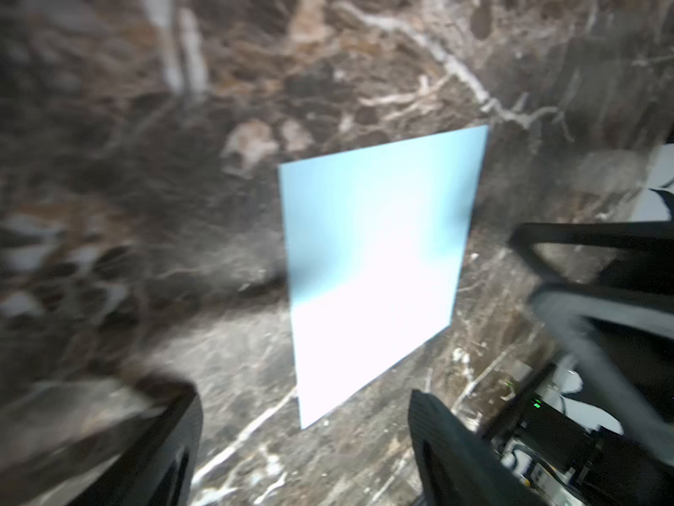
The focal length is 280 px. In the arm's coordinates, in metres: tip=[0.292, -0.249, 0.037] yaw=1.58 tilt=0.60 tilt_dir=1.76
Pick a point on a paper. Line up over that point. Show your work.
Paper: at (378, 262)
Going straight down, the gripper lands at: (274, 366)
Gap right in the picture ≈ 0.053 m
Gap up in the picture ≈ 0.029 m
Picture right, in the arm's axes = (cos(yaw), sin(yaw)) = (cos(1.58), sin(1.58)) = (-0.009, 1.000)
Picture up, in the arm's axes = (-sin(yaw), cos(yaw)) = (-1.000, -0.009)
Move = gap right × picture right + gap up × picture up = 0.053 × (-0.009, 1.000) + 0.029 × (-1.000, -0.009) = (-0.029, 0.053) m
New position = tip + move = (0.292, -0.249) + (-0.029, 0.053) = (0.263, -0.196) m
Distance to move = √((-0.029)² + 0.053²) = 0.060 m
Lined up before moving (within 0.02 m)? 0.060 ≥ 0.02, so no
